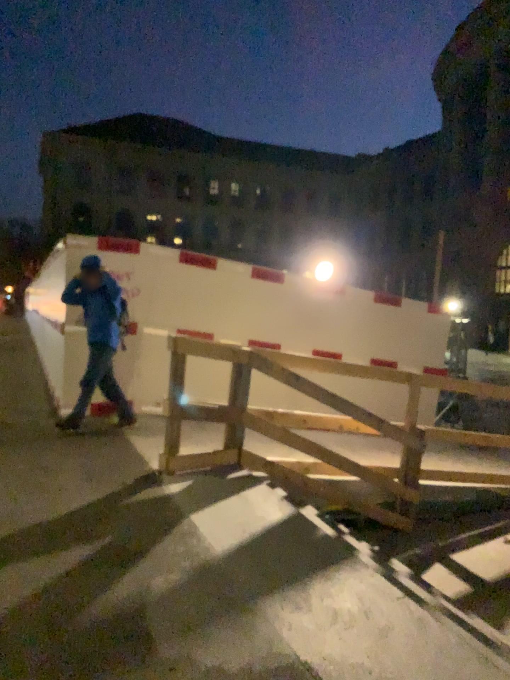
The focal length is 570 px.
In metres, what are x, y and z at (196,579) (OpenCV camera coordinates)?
(-0.28, 1.20, 2.78)

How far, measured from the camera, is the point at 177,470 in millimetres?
4492

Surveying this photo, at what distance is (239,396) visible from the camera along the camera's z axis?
4746 mm

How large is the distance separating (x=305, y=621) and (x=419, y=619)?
50 centimetres

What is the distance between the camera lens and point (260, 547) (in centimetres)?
314

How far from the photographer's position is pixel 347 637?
7.59 ft

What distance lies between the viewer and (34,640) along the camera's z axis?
2.27 metres

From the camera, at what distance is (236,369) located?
4.70m

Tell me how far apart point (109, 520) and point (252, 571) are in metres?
1.07

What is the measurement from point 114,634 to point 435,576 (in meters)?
2.94

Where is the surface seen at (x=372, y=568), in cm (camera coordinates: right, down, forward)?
(62, 124, 301)

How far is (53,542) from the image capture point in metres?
3.18

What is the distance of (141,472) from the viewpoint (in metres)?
4.42

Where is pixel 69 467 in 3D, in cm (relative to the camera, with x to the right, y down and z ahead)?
(-147, 107, 454)

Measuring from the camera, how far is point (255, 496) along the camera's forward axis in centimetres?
393
